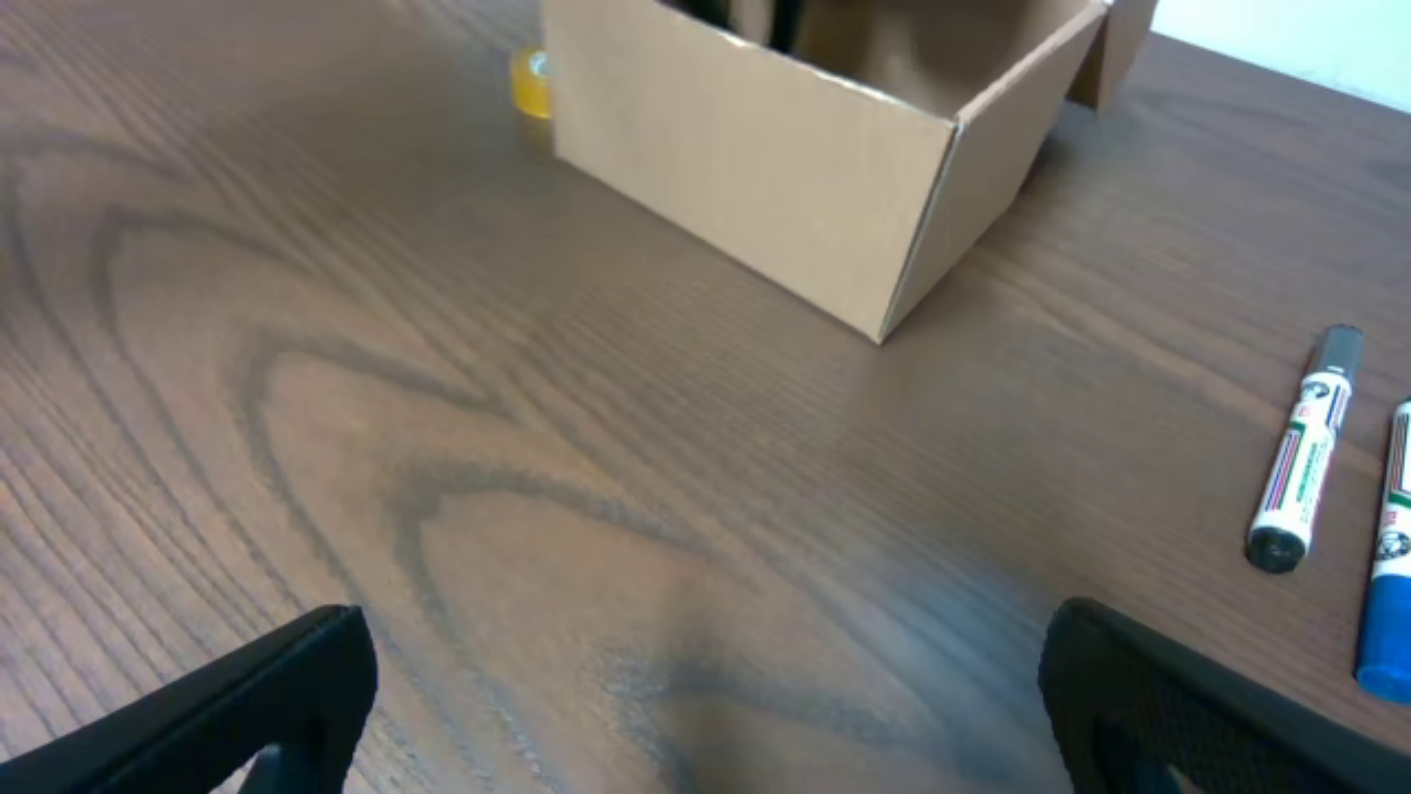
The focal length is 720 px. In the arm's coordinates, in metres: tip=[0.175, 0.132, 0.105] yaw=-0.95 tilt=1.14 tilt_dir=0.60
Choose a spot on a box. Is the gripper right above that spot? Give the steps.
Box: at (834, 157)
Where the gripper would land: below the image
Offset right in the image ≈ 0.048 m
Offset up in the image ≈ 0.198 m
Image right, in the arm's axes = (cos(yaw), sin(yaw)) = (cos(-0.95), sin(-0.95)) = (0.582, -0.813)
Image up, in the arm's axes = (-sin(yaw), cos(yaw)) = (0.813, 0.582)
Move = offset right * image right + offset up * image up = 0.048 * (0.582, -0.813) + 0.198 * (0.813, 0.582) = (0.189, 0.076) m
New position = tip + move = (0.175, 0.132) + (0.189, 0.076) = (0.364, 0.208) m
Distance to move = sqrt(0.189^2 + 0.076^2) = 0.204 m
Lined up (within 0.02 m)? 0.204 >= 0.02, so no
